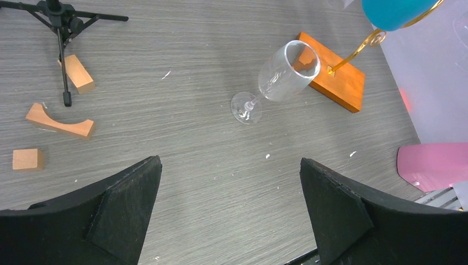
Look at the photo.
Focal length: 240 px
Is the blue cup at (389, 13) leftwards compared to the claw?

No.

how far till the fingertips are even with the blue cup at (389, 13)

I'd say 26.7 centimeters.

